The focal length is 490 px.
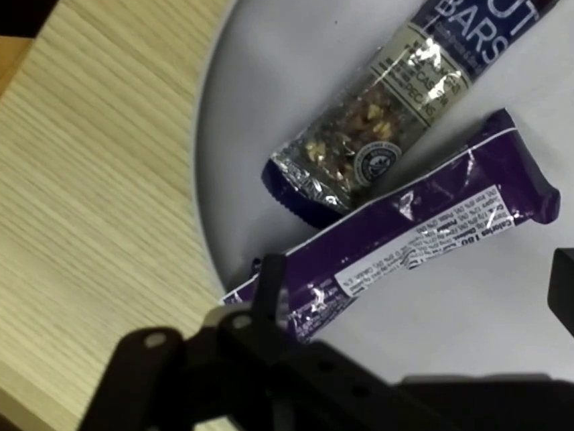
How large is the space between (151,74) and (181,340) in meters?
0.14

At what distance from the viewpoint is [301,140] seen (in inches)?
7.86

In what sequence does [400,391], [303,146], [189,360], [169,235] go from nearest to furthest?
[400,391] < [189,360] < [303,146] < [169,235]

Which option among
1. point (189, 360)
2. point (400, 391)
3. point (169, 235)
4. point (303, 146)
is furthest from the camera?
point (169, 235)

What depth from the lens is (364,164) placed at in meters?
0.19

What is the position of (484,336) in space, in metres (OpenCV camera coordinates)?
(0.094, 0.058, 0.226)

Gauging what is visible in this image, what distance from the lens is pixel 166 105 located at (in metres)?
0.22

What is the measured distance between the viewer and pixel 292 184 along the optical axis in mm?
206

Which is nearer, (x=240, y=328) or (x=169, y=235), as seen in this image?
(x=240, y=328)

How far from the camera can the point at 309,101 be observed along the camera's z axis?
0.677 feet

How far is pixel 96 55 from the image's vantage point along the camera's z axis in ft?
0.71

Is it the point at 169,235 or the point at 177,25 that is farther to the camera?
the point at 169,235

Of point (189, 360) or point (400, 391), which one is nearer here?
point (400, 391)

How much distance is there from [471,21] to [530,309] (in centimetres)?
13.2

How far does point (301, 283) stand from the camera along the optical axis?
0.649 feet

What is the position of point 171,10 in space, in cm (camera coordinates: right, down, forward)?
(-4.7, -8.5, 20.6)

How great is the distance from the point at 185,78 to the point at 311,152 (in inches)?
2.56

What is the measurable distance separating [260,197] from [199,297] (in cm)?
6.3

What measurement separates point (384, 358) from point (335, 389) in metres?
0.16

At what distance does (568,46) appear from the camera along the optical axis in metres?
0.18

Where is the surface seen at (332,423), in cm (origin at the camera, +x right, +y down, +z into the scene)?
(0.8, 3.5, 8.2)

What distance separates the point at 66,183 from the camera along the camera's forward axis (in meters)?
0.24

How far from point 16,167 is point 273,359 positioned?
192 mm
